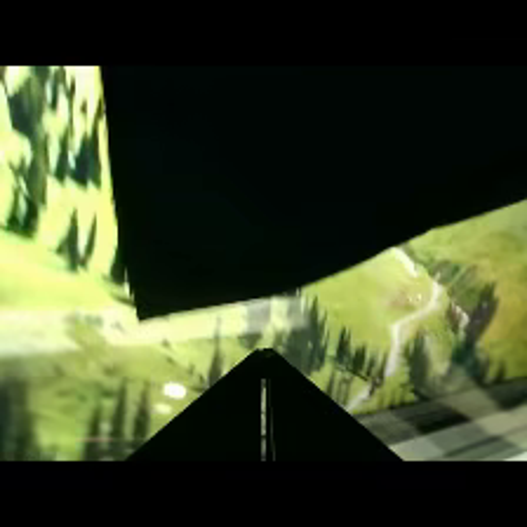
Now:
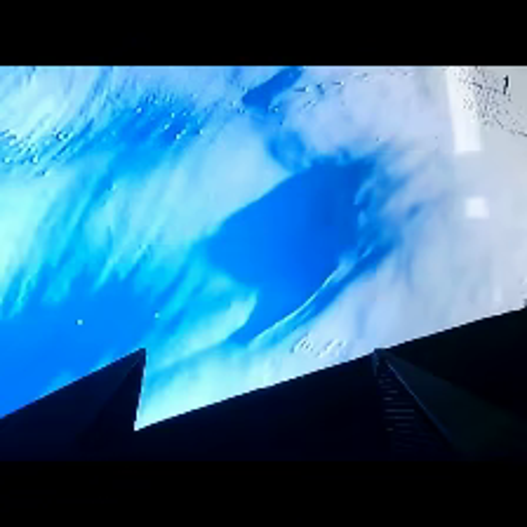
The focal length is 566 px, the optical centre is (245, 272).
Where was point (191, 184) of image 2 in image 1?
out of view
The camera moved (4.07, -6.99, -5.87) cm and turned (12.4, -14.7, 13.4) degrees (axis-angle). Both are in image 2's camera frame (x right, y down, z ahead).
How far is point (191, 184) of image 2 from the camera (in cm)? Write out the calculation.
In image 1: out of view, so can't triangulate
Depth ≈ 32.6 cm
